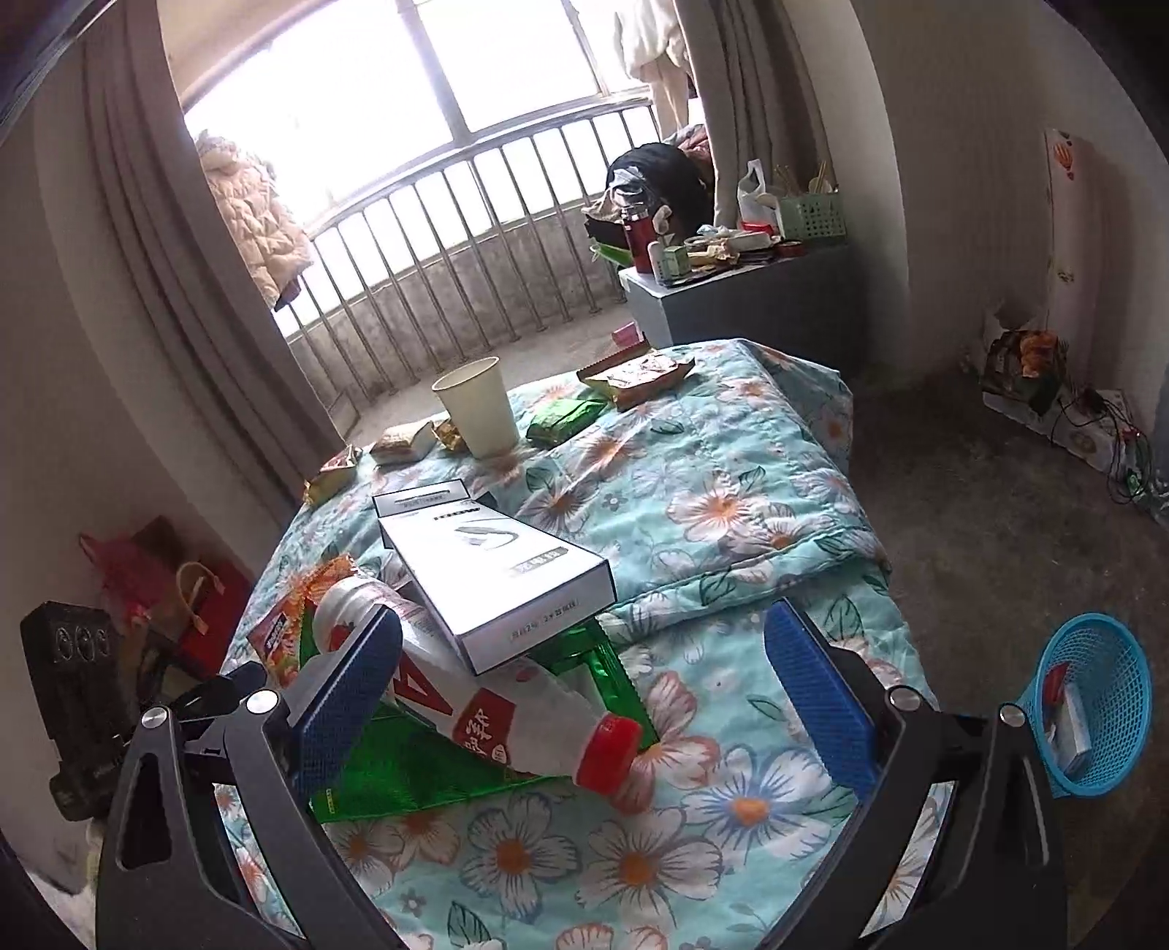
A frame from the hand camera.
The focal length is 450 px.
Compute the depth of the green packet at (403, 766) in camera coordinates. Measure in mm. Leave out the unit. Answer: 215
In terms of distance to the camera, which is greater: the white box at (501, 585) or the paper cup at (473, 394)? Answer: paper cup
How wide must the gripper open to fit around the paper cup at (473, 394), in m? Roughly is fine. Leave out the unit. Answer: 0.06
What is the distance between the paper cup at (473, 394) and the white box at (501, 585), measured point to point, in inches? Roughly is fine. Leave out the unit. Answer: 10
